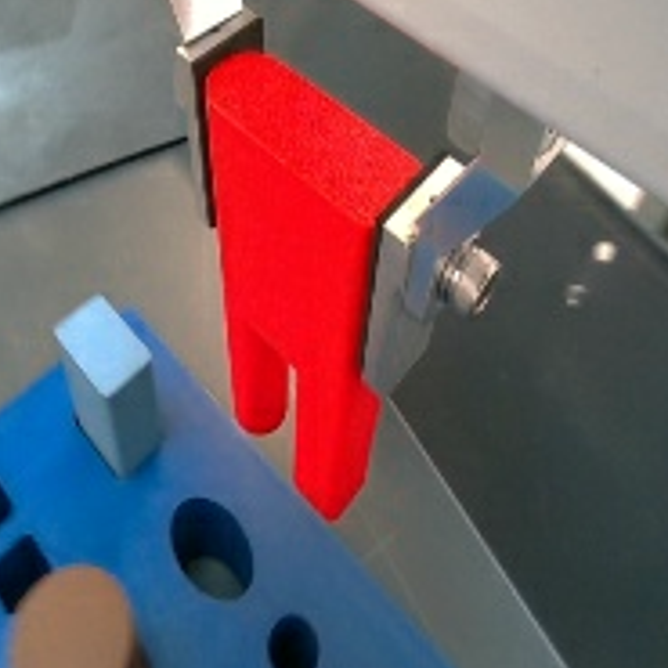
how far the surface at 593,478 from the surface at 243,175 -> 224 millimetres
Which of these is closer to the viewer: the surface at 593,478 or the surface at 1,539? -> The surface at 1,539
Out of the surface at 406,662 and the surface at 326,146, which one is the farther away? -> The surface at 406,662
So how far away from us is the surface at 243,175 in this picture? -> 133 millimetres
